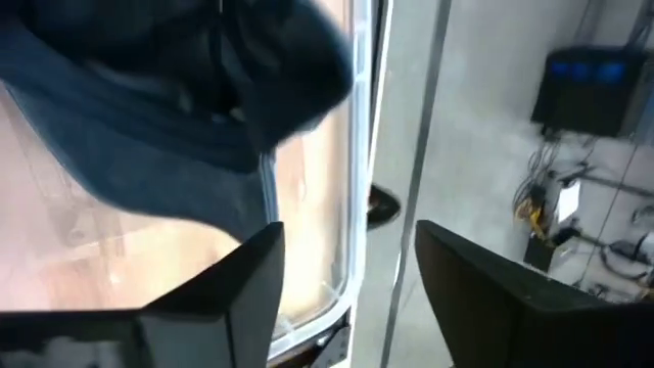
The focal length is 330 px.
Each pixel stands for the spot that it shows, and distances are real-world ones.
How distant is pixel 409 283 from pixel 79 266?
206.7 centimetres

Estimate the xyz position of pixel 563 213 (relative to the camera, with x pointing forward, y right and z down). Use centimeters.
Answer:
(264.8, 190.8, 22.9)

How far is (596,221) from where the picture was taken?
123.19 inches

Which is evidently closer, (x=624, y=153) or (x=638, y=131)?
(x=638, y=131)

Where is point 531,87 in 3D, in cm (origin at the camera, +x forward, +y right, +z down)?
(208.5, 130.0, -61.6)

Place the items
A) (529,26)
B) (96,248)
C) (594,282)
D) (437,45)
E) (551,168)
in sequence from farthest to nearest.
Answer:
(594,282), (551,168), (529,26), (437,45), (96,248)

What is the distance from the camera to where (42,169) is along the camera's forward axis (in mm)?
224

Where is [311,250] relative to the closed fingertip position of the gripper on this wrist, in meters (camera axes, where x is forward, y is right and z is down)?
(0.273, -0.028, 0.057)

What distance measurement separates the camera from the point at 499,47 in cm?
179.3

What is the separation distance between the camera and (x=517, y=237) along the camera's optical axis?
2701mm

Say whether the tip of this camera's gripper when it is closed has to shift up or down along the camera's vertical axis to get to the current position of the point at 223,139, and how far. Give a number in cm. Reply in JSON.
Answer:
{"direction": "up", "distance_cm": 5.0}

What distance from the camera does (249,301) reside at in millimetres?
68

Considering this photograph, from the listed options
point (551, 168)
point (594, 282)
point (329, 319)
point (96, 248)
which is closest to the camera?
point (96, 248)

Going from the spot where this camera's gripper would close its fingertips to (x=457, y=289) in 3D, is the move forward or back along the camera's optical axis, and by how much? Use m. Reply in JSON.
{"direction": "back", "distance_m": 0.028}

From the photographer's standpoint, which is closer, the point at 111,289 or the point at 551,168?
the point at 111,289

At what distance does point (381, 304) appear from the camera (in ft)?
6.61

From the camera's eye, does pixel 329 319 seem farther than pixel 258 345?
Yes

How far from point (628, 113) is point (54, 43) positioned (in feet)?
8.00

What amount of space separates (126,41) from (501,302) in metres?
0.23

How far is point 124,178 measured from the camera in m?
0.23

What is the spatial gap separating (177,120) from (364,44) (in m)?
0.18

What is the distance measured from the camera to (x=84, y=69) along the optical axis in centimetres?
19.1

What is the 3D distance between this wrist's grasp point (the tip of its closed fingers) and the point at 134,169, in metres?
0.18

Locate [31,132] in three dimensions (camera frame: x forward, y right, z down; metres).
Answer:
(0.215, -0.193, -0.034)

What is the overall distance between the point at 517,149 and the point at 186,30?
8.105 ft

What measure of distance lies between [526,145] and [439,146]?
2.976 ft

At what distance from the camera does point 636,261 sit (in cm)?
242.2
